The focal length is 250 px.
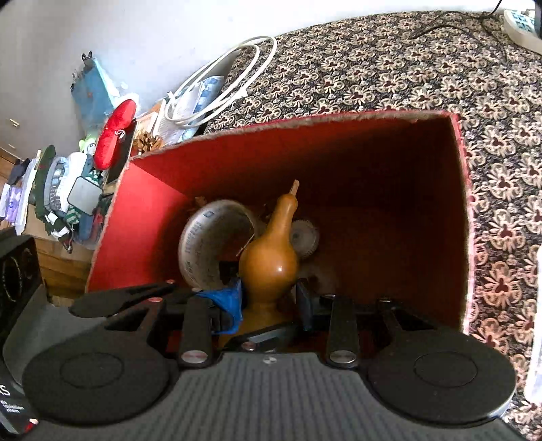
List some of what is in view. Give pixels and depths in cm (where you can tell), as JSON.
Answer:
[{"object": "open red box", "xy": [390, 159], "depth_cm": 15.1}, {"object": "flower-patterned cloth", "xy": [423, 78], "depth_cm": 24.4}, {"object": "brown gourd", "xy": [271, 258], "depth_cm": 13.0}, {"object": "small toothed wheel", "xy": [305, 237], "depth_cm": 24.1}, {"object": "coiled white cable", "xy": [230, 81]}]

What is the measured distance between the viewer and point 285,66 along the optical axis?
0.374 metres

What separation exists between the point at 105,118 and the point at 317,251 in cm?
74.0

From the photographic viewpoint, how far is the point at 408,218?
0.203 meters

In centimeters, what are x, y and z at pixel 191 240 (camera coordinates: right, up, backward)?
(-6.6, -1.6, -20.4)

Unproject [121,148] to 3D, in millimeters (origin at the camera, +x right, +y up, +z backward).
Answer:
(-367, 179, -523)

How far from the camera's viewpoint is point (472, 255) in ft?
0.247

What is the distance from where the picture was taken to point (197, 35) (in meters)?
0.456

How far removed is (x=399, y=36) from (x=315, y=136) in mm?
330

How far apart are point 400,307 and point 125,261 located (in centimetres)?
26.0

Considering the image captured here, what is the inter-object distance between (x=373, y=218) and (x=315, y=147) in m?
0.100

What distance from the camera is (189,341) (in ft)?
0.201

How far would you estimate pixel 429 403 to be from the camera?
34 mm

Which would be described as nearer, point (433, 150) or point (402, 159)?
point (433, 150)

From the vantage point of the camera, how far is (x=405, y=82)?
0.257 metres

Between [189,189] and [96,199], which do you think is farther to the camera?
[96,199]

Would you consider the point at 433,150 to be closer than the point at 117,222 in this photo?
Yes

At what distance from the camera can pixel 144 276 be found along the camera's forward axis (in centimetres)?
26.0
